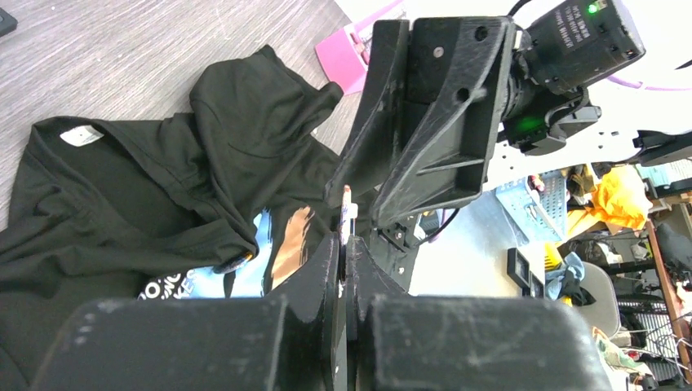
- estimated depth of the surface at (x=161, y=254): 30.3 centimetres
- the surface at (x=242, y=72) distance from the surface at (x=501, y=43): 33.4 centimetres
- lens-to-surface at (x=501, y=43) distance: 17.9 centimetres
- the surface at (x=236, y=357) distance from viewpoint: 3.3 centimetres
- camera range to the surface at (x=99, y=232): 30.4 centimetres
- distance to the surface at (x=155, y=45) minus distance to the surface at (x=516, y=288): -41.1 centimetres
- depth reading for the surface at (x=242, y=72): 43.2 centimetres
